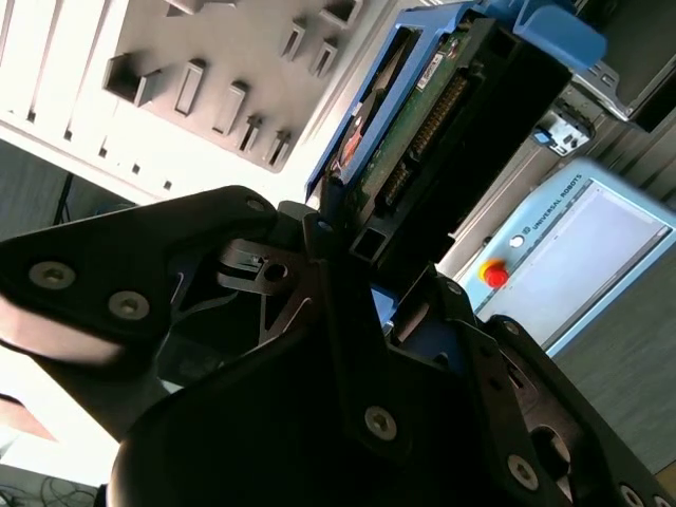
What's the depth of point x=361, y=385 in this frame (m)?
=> 0.073 meters
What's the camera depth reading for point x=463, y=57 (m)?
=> 0.109 meters
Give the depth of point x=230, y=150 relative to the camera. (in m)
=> 0.481 meters
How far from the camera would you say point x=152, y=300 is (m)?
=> 0.074 meters
